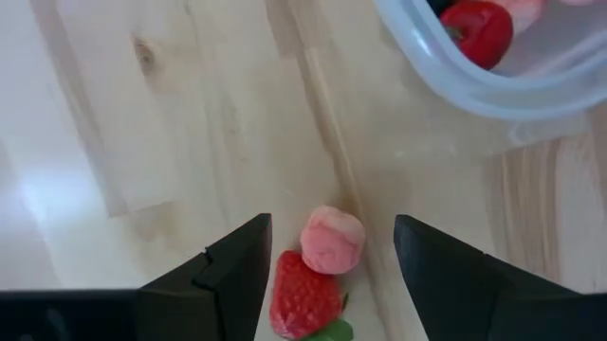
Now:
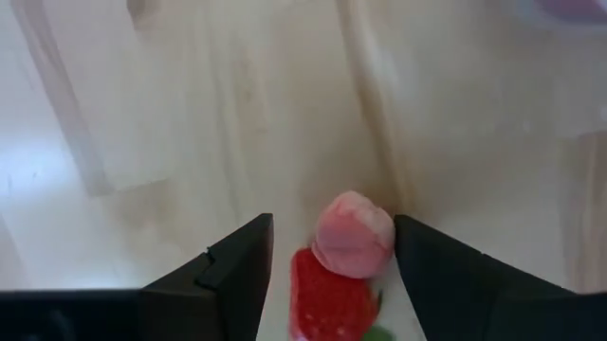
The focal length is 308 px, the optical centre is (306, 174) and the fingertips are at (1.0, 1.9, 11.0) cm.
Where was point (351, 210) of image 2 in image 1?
[329, 220]
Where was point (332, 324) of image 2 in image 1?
[307, 309]
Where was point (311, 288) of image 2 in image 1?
[292, 281]
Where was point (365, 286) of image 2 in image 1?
[333, 279]
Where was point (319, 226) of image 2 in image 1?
[304, 232]
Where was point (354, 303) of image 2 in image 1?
[324, 294]
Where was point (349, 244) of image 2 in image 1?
[329, 247]
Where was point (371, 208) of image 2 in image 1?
[345, 218]
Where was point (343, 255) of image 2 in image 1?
[324, 255]
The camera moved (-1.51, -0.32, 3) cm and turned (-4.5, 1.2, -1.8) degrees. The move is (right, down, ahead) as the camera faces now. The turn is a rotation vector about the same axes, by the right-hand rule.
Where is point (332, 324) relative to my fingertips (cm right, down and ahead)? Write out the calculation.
Match in image 1: (307, 309)
Lens distortion: small
Corrected for the turn = (307, 309) rotated by (4.5, -1.2, 1.8) degrees = (297, 281)
Shift in y = 281 − 324 = -43 px
Pixels from centre = 281 − 174 = 107 px
Depth = (focal length × move down − pixels from centre × move ahead) ÷ shift = (308 × (-0.32) − 107 × 3) ÷ (-43) = (-98.56 − 321) ÷ (-43) = -419.56 ÷ (-43) = 9.8 cm
Right of the camera = (x − centre x) × depth ÷ focal length = (332 − 306) × 9.8 ÷ 308 = 0.8 cm
Down from the camera = (y − centre y) × depth ÷ focal length = (324 − 174) × 9.8 ÷ 308 = 4.8 cm
Offset = (right, down, depth) − fingertips = (0.8, 4.8, 9.8) − (1.0, 1.9, 11.0) = (-0.2, 2.9, -1.2) cm
If I closed now, would that point be between the fingertips? no
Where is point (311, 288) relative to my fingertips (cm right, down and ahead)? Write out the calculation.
Match in image 1: (292, 281)
Lens distortion: small
Corrected for the turn = (292, 281) rotated by (4.5, -1.2, 1.8) degrees = (283, 254)
Shift in y = 254 − 288 = -34 px
Pixels from centre = 254 − 174 = 80 px
Depth = (focal length × move down − pixels from centre × move ahead) ÷ shift = (308 × (-0.32) − 80 × 3) ÷ (-34) = (-98.56 − 240) ÷ (-34) = -338.56 ÷ (-34) = 10.0 cm
Right of the camera = (x − centre x) × depth ÷ focal length = (311 − 306) × 10.0 ÷ 308 = 0.2 cm
Down from the camera = (y − centre y) × depth ÷ focal length = (288 − 174) × 10.0 ÷ 308 = 3.7 cm
Offset = (right, down, depth) − fingertips = (0.2, 3.7, 10.0) − (1.0, 1.9, 11.0) = (-0.8, 1.8, -1.0) cm
If I closed now, would that point be between the fingertips? maybe
